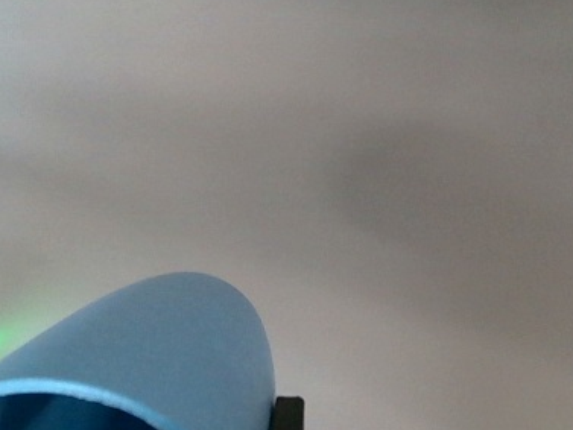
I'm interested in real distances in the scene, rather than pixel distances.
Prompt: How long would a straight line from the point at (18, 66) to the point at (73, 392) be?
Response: ~543 millimeters

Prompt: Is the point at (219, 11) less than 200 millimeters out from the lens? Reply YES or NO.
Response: NO

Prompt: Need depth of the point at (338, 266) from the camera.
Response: ~448 millimeters

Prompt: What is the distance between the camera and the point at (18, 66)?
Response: ~572 millimeters

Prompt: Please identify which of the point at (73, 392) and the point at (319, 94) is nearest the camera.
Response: the point at (73, 392)

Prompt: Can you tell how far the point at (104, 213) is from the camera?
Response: ~591 millimeters

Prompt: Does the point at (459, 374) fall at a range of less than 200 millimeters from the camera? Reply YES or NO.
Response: NO

